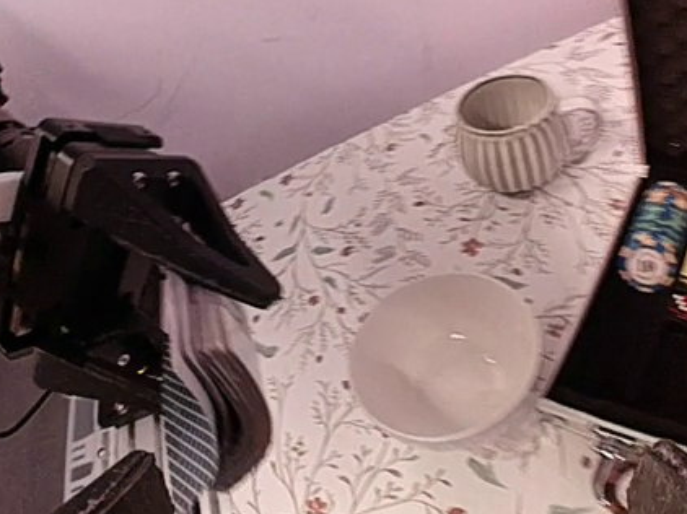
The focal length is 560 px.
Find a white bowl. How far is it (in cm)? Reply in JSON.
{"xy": [443, 360], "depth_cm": 36.5}
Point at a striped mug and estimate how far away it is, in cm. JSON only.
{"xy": [515, 135], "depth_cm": 42.5}
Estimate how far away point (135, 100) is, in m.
0.59
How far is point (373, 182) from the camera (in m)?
0.56
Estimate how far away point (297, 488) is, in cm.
34.6
